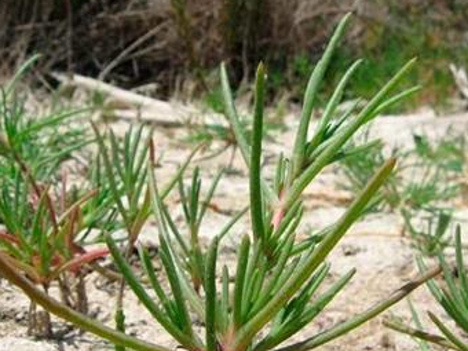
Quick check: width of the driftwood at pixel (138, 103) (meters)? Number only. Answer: 0.06
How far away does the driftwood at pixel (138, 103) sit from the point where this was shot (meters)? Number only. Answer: 2.98
